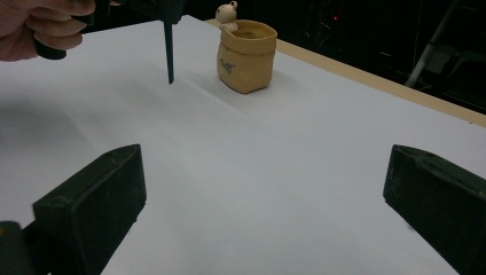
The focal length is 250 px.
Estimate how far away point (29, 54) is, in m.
0.232
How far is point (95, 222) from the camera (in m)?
0.061
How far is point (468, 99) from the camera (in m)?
0.837
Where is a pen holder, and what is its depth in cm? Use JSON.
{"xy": [249, 44], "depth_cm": 29.7}
